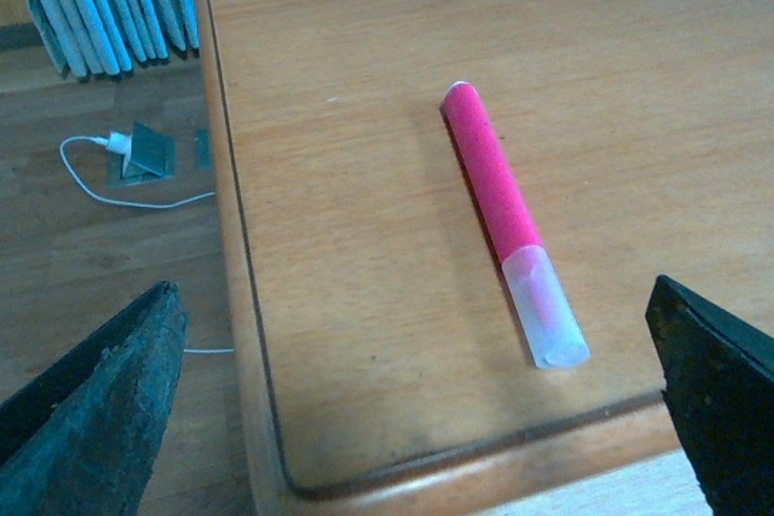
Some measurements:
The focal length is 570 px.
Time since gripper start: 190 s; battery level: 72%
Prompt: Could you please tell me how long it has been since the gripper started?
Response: It has been 190 seconds since the gripper started.

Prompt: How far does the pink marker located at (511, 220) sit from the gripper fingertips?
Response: 4 in

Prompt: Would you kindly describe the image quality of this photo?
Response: Somewhat grainy and soft

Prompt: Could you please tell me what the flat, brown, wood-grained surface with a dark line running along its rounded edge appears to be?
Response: A wooden tabletop

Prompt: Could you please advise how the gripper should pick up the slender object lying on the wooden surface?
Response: Grasp it gently around the middle, with the fingers closing across its narrow width.

